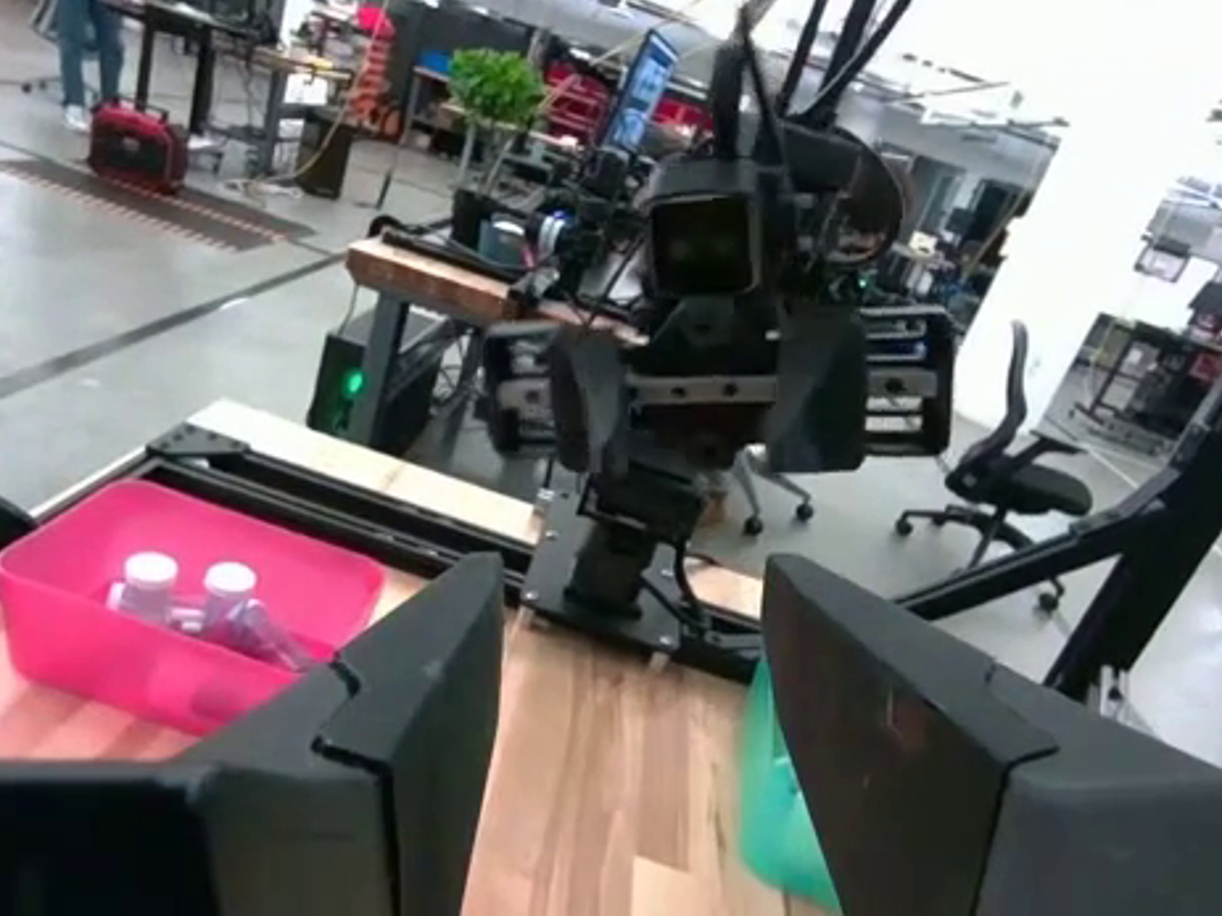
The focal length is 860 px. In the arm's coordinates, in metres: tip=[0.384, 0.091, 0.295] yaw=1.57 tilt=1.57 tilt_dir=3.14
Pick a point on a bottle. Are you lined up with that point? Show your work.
Bottle: at (138, 597)
Going straight down, the gripper lands: below the picture
Error right in the picture ≈ -0.189 m
Error up in the picture ≈ 0.321 m
Picture right, in the arm's axes = (cos(yaw), sin(yaw)) = (cos(1.57), sin(1.57)) = (0.001, 1.000)
Picture up, in the arm's axes = (-sin(yaw), cos(yaw)) = (-1.000, 0.001)
Move = error right × picture right + error up × picture up = -0.189 × (0.001, 1.000) + 0.321 × (-1.000, 0.001) = (-0.321, -0.189) m
Target = tip + move = (0.384, 0.091) + (-0.321, -0.189) = (0.063, -0.098) m
Distance to move = √((-0.321)² + (-0.189)²) = 0.373 m
Lined up (within 0.02 m)? 0.373 ≥ 0.02, so no
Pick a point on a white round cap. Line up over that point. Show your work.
White round cap: at (233, 582)
Going straight down, the gripper lands: below the picture
Error right in the picture ≈ -0.144 m
Error up in the picture ≈ 0.340 m
Picture right, in the arm's axes = (cos(yaw), sin(yaw)) = (cos(1.57), sin(1.57)) = (0.001, 1.000)
Picture up, in the arm's axes = (-sin(yaw), cos(yaw)) = (-1.000, 0.001)
Move = error right × picture right + error up × picture up = -0.144 × (0.001, 1.000) + 0.340 × (-1.000, 0.001) = (-0.340, -0.144) m
Target = tip + move = (0.384, 0.091) + (-0.340, -0.144) = (0.044, -0.053) m
Distance to move = √((-0.340)² + (-0.144)²) = 0.369 m
Lined up to begin with (within 0.02 m)? 0.369 ≥ 0.02, so no
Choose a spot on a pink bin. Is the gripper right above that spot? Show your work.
Pink bin: at (85, 650)
Going straight down, the gripper lands: below the picture
Error right in the picture ≈ -0.200 m
Error up in the picture ≈ 0.288 m
Picture right, in the arm's axes = (cos(yaw), sin(yaw)) = (cos(1.57), sin(1.57)) = (0.001, 1.000)
Picture up, in the arm's axes = (-sin(yaw), cos(yaw)) = (-1.000, 0.001)
Move = error right × picture right + error up × picture up = -0.200 × (0.001, 1.000) + 0.288 × (-1.000, 0.001) = (-0.288, -0.200) m
Target = tip + move = (0.384, 0.091) + (-0.288, -0.200) = (0.096, -0.109) m
Distance to move = √((-0.288)² + (-0.200)²) = 0.351 m
Lined up (within 0.02 m)? 0.351 ≥ 0.02, so no
